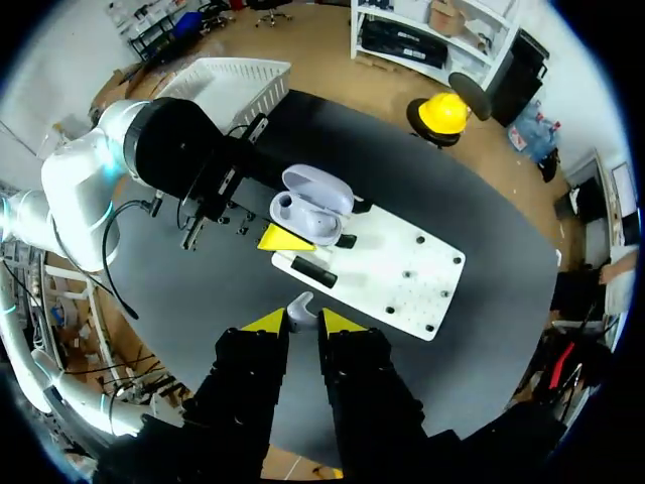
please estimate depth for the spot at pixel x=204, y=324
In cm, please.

Roughly 32.1 cm

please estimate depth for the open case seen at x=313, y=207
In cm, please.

Roughly 13.4 cm

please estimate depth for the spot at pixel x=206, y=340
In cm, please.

Roughly 31.5 cm

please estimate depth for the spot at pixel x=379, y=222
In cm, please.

Roughly 32.8 cm

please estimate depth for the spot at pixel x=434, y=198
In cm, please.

Roughly 33.6 cm

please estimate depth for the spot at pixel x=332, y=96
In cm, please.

Roughly 132.1 cm

